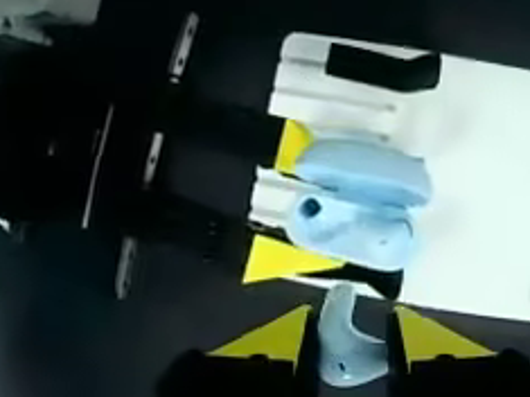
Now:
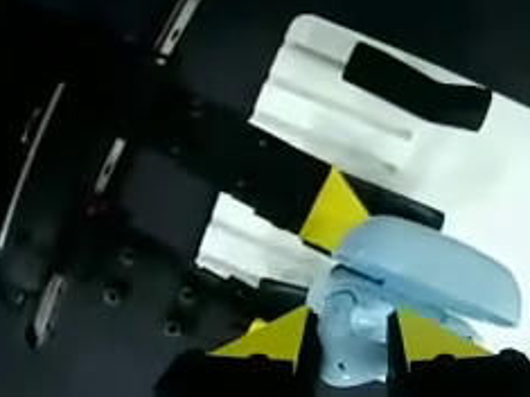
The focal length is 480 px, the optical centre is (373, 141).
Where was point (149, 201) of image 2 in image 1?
[202, 204]
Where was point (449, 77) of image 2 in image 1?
[411, 53]
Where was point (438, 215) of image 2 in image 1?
[419, 161]
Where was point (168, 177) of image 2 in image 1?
[213, 181]
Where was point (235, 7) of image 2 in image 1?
[239, 41]
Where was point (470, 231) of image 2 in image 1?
[461, 175]
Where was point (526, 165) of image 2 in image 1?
[498, 111]
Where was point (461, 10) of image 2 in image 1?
out of view
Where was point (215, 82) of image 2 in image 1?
[235, 101]
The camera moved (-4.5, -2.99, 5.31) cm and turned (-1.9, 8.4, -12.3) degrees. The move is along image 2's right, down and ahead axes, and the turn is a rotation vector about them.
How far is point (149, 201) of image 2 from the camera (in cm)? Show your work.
In image 1: (202, 204)
Lens distortion: too large to triangulate
Depth ≈ 23.5 cm
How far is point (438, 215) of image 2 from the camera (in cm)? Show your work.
In image 1: (419, 161)
Lens distortion: small
Corrected for the turn = (419, 161) rotated by (1.9, -8.4, 12.3) degrees = (345, 147)
Parallax in x = 345 − 438 = -93 px
Pixels from centre = 345 − 373 = -28 px
Depth = (focal length × move right − pixels from centre × move ahead) / parallax = (480 × (-4.5) − (-28) × 5.31) / (-93) = (-2160 − (-148.68)) / (-93) = -2011.32 / (-93) = 21.6 cm
